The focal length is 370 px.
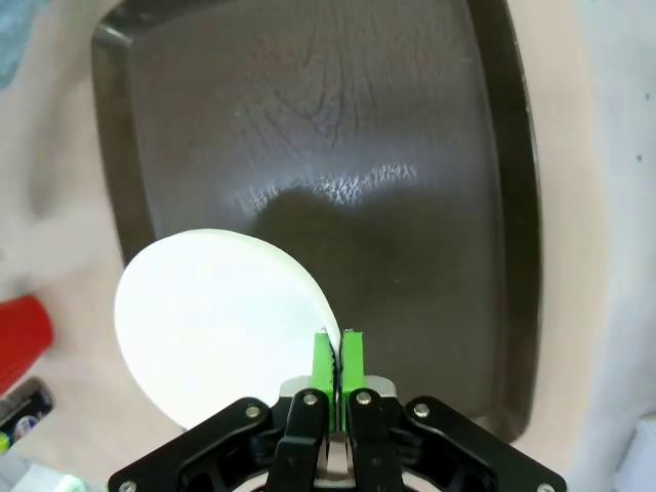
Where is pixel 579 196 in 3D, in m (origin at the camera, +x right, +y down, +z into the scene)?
(0.179, -0.041, 0.221)

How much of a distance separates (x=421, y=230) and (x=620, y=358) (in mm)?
1506

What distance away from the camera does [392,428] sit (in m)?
0.095

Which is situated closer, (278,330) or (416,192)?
(278,330)

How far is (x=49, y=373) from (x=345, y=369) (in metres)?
0.420

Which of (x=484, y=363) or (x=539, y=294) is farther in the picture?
(x=484, y=363)

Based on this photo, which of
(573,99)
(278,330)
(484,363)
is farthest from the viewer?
(484,363)

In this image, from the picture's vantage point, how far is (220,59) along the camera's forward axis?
226 millimetres

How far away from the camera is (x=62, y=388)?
1.127ft

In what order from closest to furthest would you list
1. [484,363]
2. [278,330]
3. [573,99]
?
[278,330]
[573,99]
[484,363]

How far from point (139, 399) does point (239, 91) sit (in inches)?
11.88

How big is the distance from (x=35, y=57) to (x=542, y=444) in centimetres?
61.6

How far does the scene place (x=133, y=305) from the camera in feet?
0.497

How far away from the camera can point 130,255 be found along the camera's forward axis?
250 mm

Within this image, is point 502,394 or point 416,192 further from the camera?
point 502,394

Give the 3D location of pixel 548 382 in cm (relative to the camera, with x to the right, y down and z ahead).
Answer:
(18.5, 10.9, 26.1)

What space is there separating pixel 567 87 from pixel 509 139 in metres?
0.067

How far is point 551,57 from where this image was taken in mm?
198

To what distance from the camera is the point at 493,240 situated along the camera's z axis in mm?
237

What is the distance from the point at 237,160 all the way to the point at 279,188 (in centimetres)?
3.5

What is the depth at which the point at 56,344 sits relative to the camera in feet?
1.064

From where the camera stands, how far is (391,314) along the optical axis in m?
0.259

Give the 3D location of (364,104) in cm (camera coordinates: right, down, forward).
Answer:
(2.3, -9.5, 22.3)
